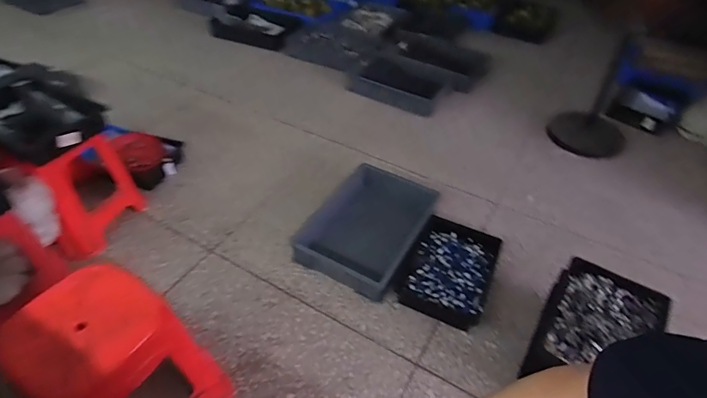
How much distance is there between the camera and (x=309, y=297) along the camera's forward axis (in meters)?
1.727

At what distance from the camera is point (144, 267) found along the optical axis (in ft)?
6.120

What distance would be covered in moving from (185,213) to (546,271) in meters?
1.681

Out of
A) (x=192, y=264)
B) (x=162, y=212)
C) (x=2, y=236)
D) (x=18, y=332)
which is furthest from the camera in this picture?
(x=162, y=212)

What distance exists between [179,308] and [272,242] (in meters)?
0.473

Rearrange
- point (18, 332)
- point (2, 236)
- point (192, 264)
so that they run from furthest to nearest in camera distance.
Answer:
point (192, 264), point (2, 236), point (18, 332)

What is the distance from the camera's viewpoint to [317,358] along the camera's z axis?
1545mm

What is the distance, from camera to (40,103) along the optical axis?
63.98 inches

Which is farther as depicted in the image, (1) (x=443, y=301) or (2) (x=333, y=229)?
(2) (x=333, y=229)

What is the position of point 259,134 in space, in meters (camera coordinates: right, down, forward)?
(-0.614, -0.418, 2.801)

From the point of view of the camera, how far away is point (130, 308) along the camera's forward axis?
3.472ft

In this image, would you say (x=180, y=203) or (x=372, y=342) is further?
(x=180, y=203)

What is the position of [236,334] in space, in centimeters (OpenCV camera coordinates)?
(-45.1, 52.0, 164.6)

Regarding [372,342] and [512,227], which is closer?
[372,342]

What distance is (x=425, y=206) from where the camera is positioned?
2041 millimetres

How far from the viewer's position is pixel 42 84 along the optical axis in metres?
1.698

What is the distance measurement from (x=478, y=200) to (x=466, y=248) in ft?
1.099

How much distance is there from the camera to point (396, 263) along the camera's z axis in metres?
1.787

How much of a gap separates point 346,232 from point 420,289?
0.466 metres

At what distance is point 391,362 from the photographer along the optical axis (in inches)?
60.70

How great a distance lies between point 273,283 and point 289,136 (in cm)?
127.9

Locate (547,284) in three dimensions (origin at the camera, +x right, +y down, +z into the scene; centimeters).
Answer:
(82.9, 36.4, 183.0)

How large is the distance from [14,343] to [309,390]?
0.860m
